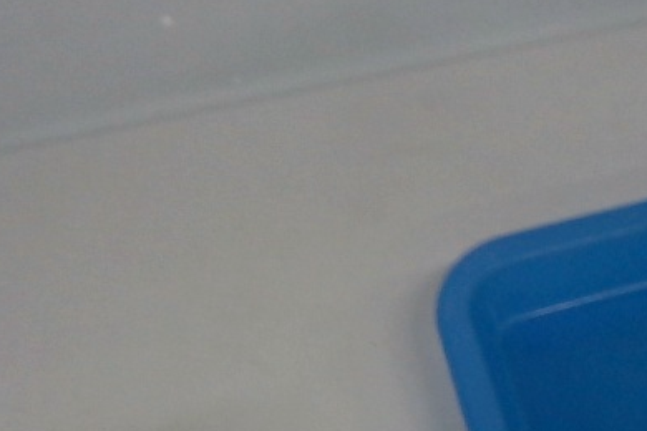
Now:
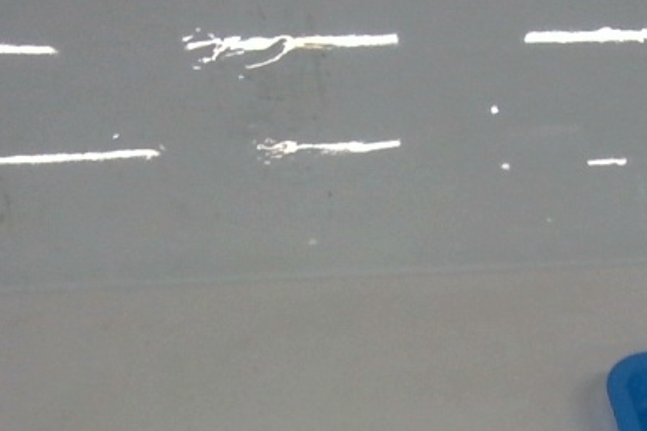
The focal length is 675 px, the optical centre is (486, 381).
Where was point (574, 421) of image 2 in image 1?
[403, 361]
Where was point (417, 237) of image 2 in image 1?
[129, 55]
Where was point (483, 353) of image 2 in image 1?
[256, 255]
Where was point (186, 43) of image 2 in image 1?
out of view
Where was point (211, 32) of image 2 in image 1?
out of view
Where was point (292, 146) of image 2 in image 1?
out of view
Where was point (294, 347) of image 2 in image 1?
out of view
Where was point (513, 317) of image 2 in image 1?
[302, 178]
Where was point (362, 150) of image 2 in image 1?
out of view
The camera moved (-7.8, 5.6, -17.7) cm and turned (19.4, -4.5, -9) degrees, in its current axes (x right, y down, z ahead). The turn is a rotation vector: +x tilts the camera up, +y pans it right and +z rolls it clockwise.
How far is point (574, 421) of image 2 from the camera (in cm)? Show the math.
In image 1: (403, 361)
Lens distortion: small
Corrected for the turn = (403, 361) rotated by (-19.4, 4.5, 9) degrees = (440, 586)
Disparity in y = 586 − 421 = 165 px
Pixels from centre = 586 − 381 = 205 px
Depth = (focal length × move down − pixels from centre × move ahead) / disparity = (675 × 5.6 − 205 × (-17.7)) / 165 = (3780 − (-3628.5)) / 165 = 7408.5 / 165 = 44.9 cm
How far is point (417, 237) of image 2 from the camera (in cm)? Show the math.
In image 1: (129, 55)
Lens distortion: small
Corrected for the turn = (129, 55) rotated by (-19.4, 4.5, 9) degrees = (257, 271)
Disparity in x = 257 − 417 = -160 px
Pixels from centre = 257 − 486 = -229 px
Depth = (focal length × move right − pixels from centre × move ahead) / disparity = (675 × (-7.8) − (-229) × (-17.7)) / (-160) = (-5265 − 4053.3) / (-160) = -9318.3 / (-160) = 58.2 cm
